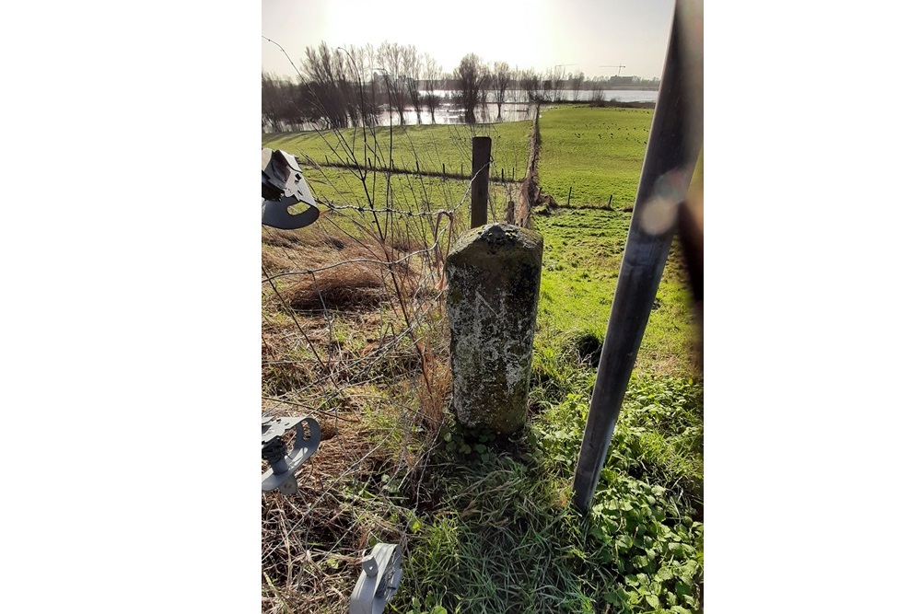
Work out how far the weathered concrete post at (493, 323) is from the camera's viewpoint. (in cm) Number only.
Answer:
162.2
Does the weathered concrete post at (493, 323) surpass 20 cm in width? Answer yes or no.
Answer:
yes
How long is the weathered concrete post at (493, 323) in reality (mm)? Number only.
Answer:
720
